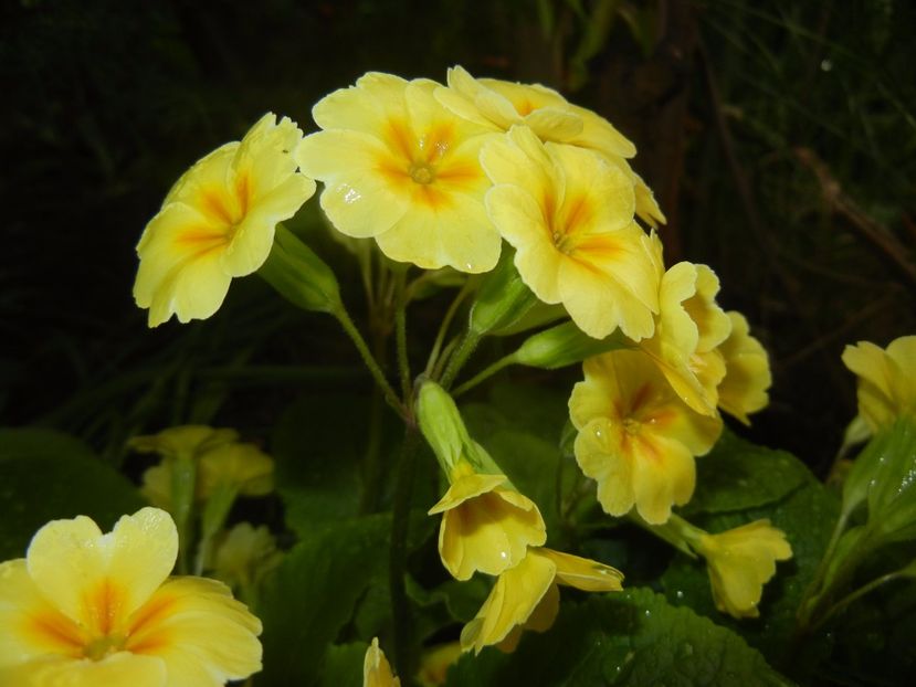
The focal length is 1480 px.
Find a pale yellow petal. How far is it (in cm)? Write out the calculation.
Location: (103, 564)
Opposite edges: (35, 582), (177, 546)
Size in the image = √((177 - 35)² + (582 - 546)²) = 146 px
Actual size ≈ 1.8 cm
Depth = focal length · actual size / size in the image = 1480 · 1.8 / 146 = 18.2 cm
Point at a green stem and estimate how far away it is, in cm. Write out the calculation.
Location: (402, 551)
Opposite edges: (400, 673), (411, 419)
Size in the image = √((411 - 400)² + (673 - 419)²) = 254 px
Actual size ≈ 3.6 cm
Depth = focal length · actual size / size in the image = 1480 · 3.6 / 254 = 21.0 cm
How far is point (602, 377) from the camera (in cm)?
20.4
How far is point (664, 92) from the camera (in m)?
0.304
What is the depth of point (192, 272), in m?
0.191
